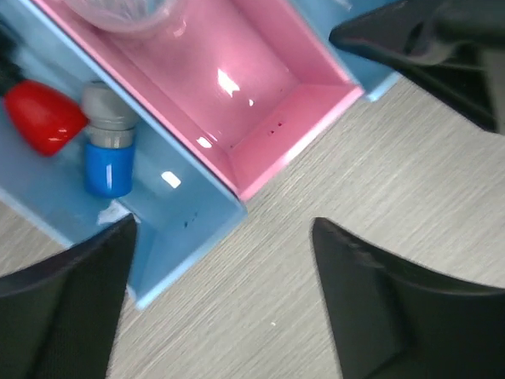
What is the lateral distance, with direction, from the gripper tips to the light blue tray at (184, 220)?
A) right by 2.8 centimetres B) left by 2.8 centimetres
B)
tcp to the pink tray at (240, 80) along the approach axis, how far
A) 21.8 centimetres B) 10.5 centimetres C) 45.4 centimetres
B)
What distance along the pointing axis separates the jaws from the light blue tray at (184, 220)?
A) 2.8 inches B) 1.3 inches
B)
